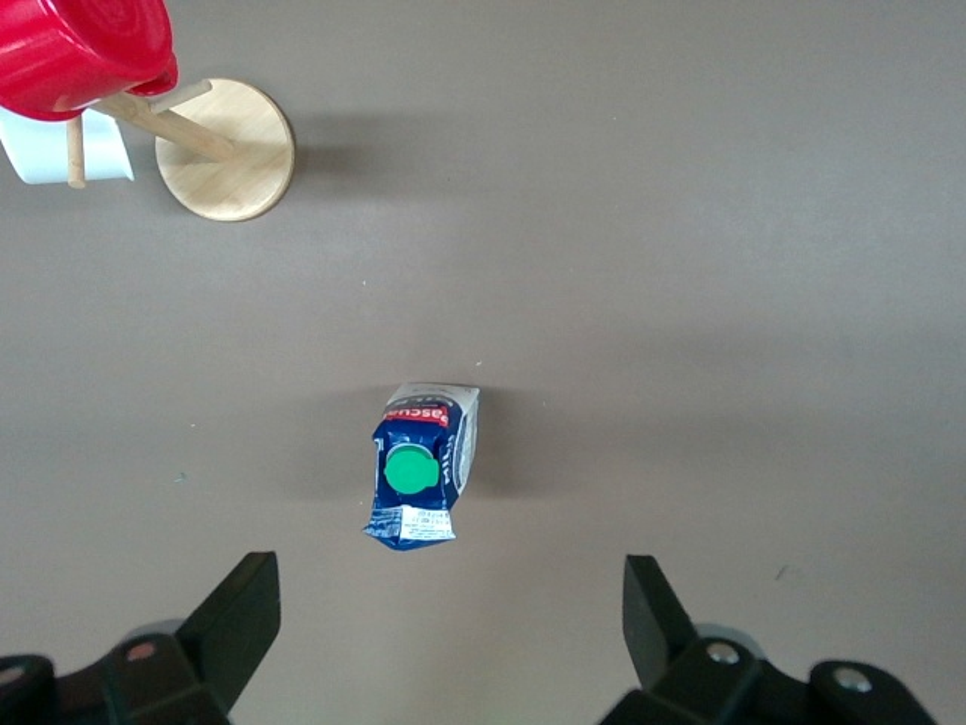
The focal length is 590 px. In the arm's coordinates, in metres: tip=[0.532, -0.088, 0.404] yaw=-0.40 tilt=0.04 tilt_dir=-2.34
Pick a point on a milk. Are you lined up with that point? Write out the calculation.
Milk: at (420, 465)
Going straight down, the gripper lands at: (483, 381)
Error right in the picture ≈ -0.038 m
Error up in the picture ≈ -0.028 m
Picture right, in the arm's axes = (cos(yaw), sin(yaw)) = (cos(-0.40), sin(-0.40)) = (0.921, -0.389)
Picture up, in the arm's axes = (-sin(yaw), cos(yaw)) = (0.389, 0.921)
Move = error right × picture right + error up × picture up = -0.038 × (0.921, -0.389) + (-0.028) × (0.389, 0.921) = (-0.046, -0.011) m
Target = tip + move = (0.532, -0.088) + (-0.046, -0.011) = (0.486, -0.099) m
Distance to move = √((-0.046)² + (-0.011)²) = 0.047 m
Lined up (within 0.02 m)? 0.047 ≥ 0.02, so no
